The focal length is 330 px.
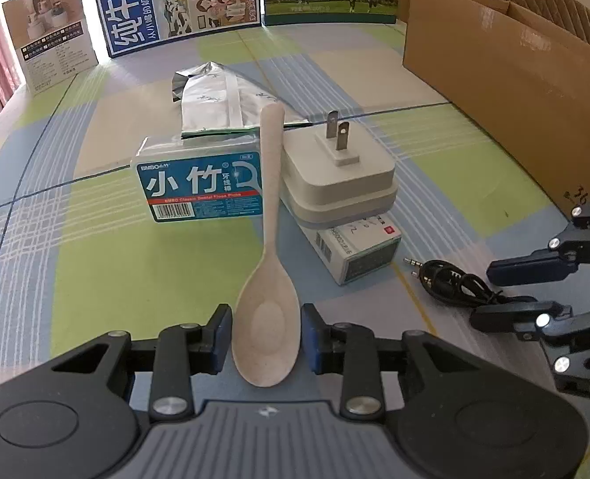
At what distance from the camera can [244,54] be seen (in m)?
0.397

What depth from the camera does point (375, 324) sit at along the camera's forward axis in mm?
166

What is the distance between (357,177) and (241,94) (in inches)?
3.99

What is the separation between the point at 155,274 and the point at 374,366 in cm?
14.9

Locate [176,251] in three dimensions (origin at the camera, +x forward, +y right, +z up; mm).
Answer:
(195, -73, -8)

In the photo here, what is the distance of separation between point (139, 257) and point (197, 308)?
5.6 centimetres

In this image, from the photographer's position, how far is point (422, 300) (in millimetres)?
175

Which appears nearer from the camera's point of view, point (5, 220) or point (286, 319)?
point (286, 319)

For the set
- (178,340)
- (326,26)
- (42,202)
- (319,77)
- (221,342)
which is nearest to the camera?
(178,340)

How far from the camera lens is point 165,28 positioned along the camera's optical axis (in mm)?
427

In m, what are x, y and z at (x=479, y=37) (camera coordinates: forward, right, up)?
(0.239, 0.185, 0.193)

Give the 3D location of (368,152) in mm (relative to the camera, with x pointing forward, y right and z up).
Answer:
(174, 41, 47)

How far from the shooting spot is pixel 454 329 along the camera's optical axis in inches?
6.40

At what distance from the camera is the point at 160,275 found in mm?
183

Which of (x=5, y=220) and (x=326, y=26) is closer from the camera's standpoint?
(x=5, y=220)

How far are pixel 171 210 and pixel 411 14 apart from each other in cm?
36.3

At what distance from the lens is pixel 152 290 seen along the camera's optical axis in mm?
176

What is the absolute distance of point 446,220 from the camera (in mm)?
213

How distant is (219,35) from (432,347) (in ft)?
1.798

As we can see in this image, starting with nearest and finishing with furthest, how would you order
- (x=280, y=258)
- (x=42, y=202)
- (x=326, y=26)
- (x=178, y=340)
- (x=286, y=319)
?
(x=178, y=340) < (x=286, y=319) < (x=280, y=258) < (x=42, y=202) < (x=326, y=26)

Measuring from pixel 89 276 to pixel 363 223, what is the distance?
17.0 centimetres

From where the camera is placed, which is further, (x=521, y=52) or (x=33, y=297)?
(x=521, y=52)

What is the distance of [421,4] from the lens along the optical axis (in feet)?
0.960
